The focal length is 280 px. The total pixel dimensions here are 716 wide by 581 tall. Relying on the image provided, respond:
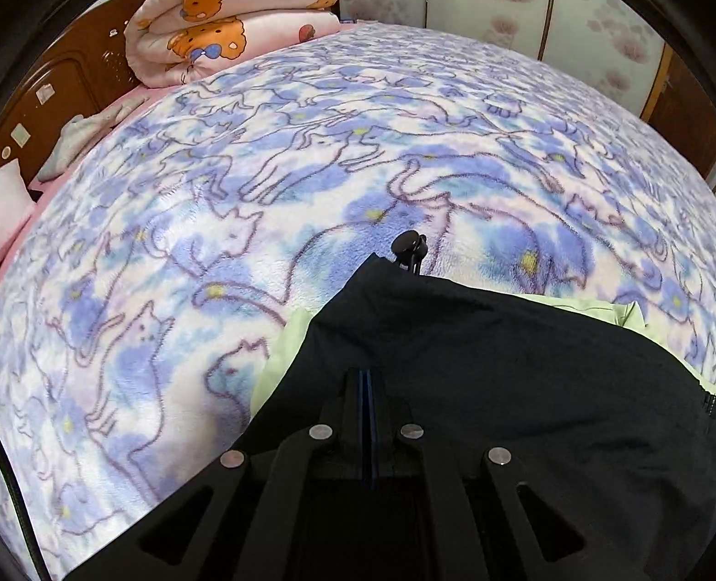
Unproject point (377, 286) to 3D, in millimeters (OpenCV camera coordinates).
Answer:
(9, -2, 127)

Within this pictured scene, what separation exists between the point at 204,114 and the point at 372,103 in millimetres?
202

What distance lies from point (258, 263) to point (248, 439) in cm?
9.1

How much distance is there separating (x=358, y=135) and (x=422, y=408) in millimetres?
195

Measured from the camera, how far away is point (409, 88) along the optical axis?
0.859 ft

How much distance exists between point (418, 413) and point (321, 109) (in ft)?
0.874

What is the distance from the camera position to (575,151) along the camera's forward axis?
0.200 meters

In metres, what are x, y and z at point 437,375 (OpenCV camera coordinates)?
(0.036, 0.038, 0.119)

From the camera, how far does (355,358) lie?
0.120 metres

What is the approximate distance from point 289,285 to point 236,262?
37 mm

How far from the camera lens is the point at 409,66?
0.333 meters

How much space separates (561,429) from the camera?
96mm

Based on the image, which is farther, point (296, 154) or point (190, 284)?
point (296, 154)

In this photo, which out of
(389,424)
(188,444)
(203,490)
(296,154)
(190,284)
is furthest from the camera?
(296,154)

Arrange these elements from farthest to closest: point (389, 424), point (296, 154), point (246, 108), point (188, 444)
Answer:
point (246, 108) > point (296, 154) > point (188, 444) > point (389, 424)

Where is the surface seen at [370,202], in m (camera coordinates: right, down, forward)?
(0.007, -0.052, 0.160)

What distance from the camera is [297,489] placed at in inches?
2.05

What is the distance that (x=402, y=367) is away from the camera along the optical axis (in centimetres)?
12.2

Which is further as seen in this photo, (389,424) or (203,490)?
(389,424)

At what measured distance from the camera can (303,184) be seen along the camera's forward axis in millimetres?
171

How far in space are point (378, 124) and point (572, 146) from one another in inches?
8.28

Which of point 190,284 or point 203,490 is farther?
point 190,284

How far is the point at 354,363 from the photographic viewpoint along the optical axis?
11.8cm
